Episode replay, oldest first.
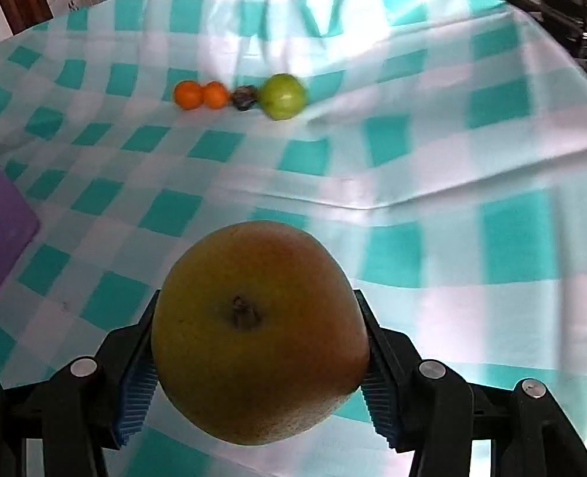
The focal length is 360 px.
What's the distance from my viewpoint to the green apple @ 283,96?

16.1 inches

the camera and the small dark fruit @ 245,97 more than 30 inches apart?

no

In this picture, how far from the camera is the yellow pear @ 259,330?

2.7 inches

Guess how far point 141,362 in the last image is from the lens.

3.3 inches

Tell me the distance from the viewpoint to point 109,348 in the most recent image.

3.2 inches

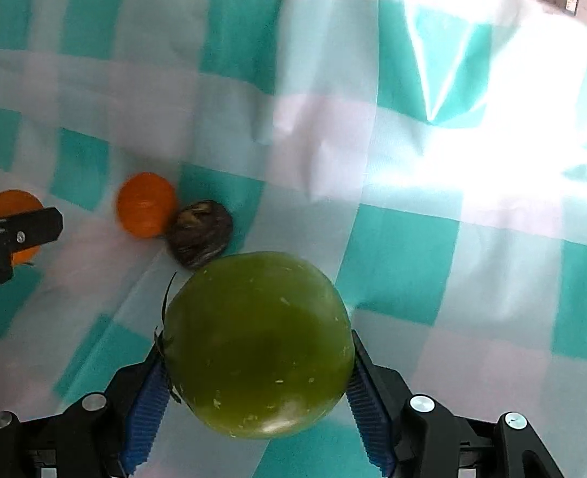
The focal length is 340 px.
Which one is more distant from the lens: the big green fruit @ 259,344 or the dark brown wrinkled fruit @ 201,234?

the dark brown wrinkled fruit

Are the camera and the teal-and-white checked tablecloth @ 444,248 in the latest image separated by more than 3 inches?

yes

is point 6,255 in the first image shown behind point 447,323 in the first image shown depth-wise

yes

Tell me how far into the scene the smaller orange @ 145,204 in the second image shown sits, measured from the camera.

7.0 inches

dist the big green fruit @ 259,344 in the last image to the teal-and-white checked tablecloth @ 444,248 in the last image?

4.6 inches

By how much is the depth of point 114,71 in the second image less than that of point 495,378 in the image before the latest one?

1.7 inches

